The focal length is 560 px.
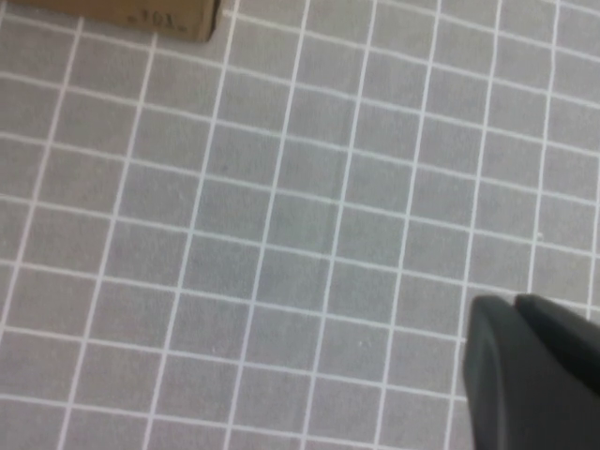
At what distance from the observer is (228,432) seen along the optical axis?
35.2 cm

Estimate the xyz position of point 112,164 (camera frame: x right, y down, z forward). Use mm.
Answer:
(-115, -43, 364)

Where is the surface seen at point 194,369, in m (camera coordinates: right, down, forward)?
(-0.061, 0.086, 0.353)

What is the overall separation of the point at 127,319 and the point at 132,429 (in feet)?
0.216

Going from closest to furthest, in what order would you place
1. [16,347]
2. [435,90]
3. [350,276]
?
[16,347]
[350,276]
[435,90]

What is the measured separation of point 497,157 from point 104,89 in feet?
0.916

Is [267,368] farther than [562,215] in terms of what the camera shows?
No

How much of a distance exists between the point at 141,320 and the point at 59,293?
0.167ft

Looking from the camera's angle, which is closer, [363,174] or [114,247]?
[114,247]

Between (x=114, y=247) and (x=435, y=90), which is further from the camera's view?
(x=435, y=90)

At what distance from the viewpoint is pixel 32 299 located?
34.2 centimetres

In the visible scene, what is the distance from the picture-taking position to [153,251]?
36.0 centimetres

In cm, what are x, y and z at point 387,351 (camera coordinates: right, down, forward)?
(6.4, 8.0, 37.8)

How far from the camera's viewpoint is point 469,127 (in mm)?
415

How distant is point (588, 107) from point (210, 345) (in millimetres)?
335

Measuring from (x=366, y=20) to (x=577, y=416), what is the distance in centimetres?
38.6

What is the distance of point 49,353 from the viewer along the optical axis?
33.9cm

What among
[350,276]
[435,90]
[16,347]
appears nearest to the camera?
[16,347]

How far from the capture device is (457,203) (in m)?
0.404

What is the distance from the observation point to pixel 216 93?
15.12 inches

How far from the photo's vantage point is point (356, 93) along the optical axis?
1.322ft

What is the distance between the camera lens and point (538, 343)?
9.3 cm

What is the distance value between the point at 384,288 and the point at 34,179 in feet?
0.776
